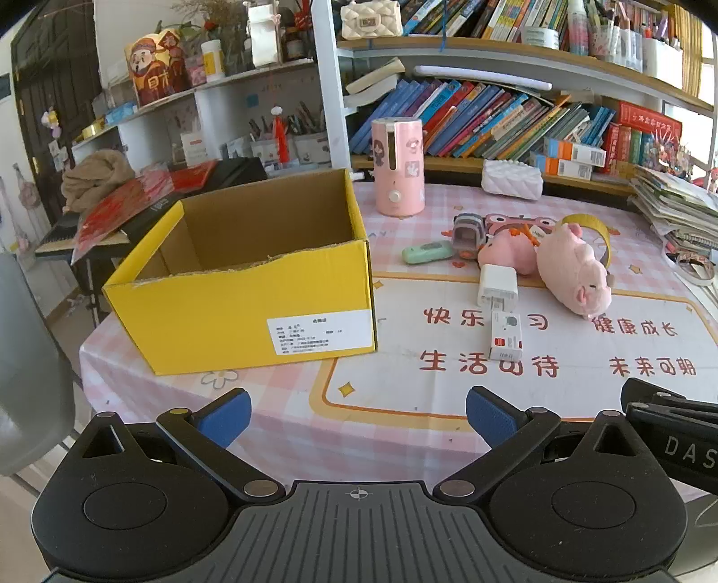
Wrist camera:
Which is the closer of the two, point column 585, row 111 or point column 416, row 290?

point column 416, row 290

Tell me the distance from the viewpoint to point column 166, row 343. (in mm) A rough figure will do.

282 mm

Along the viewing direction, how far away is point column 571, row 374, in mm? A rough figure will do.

266 mm

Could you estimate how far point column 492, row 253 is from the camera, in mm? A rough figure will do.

375 mm

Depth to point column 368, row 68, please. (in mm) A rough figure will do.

768 mm

